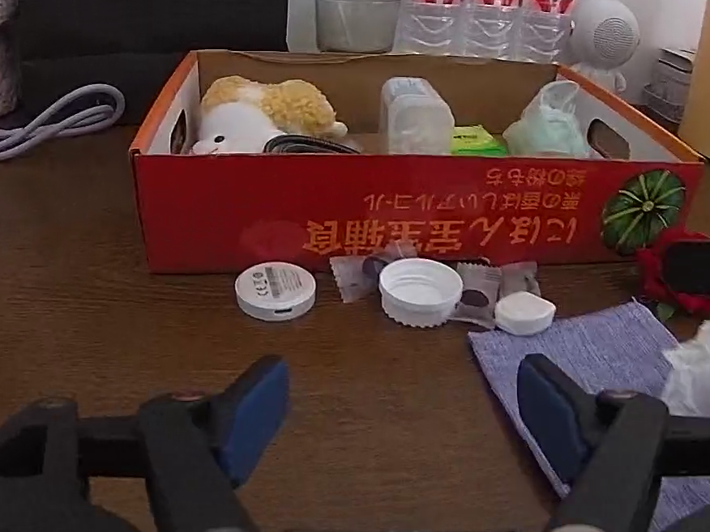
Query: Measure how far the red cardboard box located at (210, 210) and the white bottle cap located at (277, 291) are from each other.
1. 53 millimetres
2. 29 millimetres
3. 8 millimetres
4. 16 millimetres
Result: 1. 53 millimetres
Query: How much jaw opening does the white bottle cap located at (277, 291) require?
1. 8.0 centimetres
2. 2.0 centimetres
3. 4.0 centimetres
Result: 3. 4.0 centimetres
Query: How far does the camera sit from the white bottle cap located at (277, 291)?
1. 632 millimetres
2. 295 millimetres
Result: 2. 295 millimetres
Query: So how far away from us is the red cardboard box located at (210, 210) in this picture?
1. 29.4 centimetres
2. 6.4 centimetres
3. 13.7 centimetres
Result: 1. 29.4 centimetres
